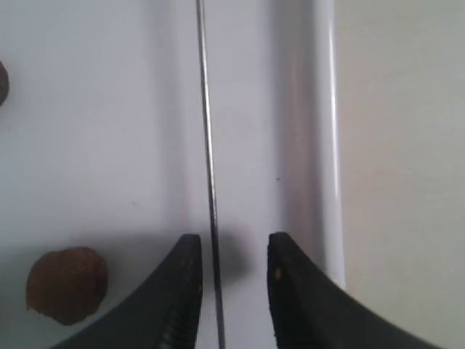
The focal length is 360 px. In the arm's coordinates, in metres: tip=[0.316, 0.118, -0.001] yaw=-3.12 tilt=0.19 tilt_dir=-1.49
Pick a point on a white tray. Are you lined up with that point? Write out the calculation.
White tray: pixel (102, 156)
Spot straight below the gripper: (235, 247)
Error right in the picture ≈ -0.048 m
Error up in the picture ≈ 0.032 m
Picture right, in the arm's axes = (cos(yaw), sin(yaw)) = (cos(-3.12), sin(-3.12)) = (-1.000, -0.022)
Picture up, in the arm's axes = (-sin(yaw), cos(yaw)) = (0.022, -1.000)
Move = error right × picture right + error up × picture up = -0.048 × (-1.000, -0.022) + 0.032 × (0.022, -1.000) = (0.049, -0.031) m
Target = tip + move = (0.316, 0.118) + (0.049, -0.031) = (0.365, 0.087) m
Length of the move = √(0.049² + (-0.031)²) = 0.058 m
Lined up (within 0.02 m)? 0.058 ≥ 0.02, so no
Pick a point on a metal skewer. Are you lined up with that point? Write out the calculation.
Metal skewer: pixel (216, 275)
Spot straight below the gripper: (235, 247)
Error right in the picture ≈ -0.007 m
Error up in the picture ≈ -0.011 m
Picture right, in the arm's axes = (cos(yaw), sin(yaw)) = (cos(-3.12), sin(-3.12)) = (-1.000, -0.022)
Picture up, in the arm's axes = (-sin(yaw), cos(yaw)) = (0.022, -1.000)
Move = error right × picture right + error up × picture up = -0.007 × (-1.000, -0.022) + (-0.011) × (0.022, -1.000) = (0.007, 0.011) m
Target = tip + move = (0.316, 0.118) + (0.007, 0.011) = (0.323, 0.129) m
Length of the move = √(0.007² + 0.011²) = 0.013 m
Lined up (within 0.02 m)? 0.013 < 0.02, so yes
